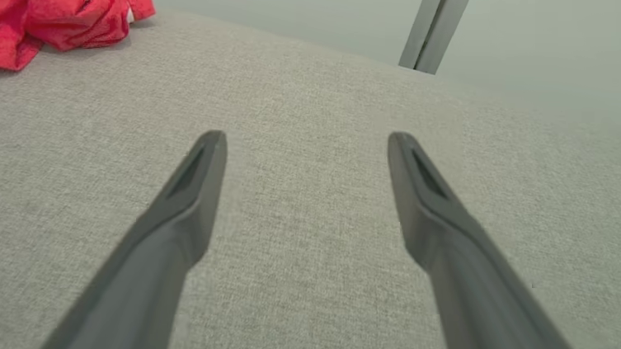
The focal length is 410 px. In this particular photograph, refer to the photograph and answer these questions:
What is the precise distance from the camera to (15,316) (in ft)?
0.576

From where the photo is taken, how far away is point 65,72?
30.4 centimetres

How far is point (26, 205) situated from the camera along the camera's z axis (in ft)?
0.692

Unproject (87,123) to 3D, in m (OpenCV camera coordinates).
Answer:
(-0.152, -0.035, 0.263)

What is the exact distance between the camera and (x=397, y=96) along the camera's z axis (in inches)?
15.28

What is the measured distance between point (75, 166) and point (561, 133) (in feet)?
1.432

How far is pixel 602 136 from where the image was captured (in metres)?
0.435

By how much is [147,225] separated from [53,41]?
1.063 feet

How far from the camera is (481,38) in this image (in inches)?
28.68

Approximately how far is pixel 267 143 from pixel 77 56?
19.1 cm

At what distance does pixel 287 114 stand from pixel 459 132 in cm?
15.7

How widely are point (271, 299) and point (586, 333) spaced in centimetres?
17.5

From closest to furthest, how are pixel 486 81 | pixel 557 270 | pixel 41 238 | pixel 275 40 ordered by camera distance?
1. pixel 41 238
2. pixel 557 270
3. pixel 275 40
4. pixel 486 81

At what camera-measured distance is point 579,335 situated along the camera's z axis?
0.757 ft

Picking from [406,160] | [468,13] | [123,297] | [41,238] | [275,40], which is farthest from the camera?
[468,13]

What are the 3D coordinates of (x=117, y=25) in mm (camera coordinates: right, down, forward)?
(-170, -132, 332)

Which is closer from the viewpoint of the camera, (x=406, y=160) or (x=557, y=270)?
(x=406, y=160)

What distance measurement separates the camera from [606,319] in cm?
24.2

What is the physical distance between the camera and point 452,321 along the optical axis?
2.87 inches

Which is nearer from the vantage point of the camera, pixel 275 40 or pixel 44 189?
pixel 44 189

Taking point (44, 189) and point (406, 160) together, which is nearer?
point (406, 160)

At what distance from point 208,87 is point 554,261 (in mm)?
278

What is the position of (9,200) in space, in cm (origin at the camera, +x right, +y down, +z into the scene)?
(-16.3, 1.5, 21.0)
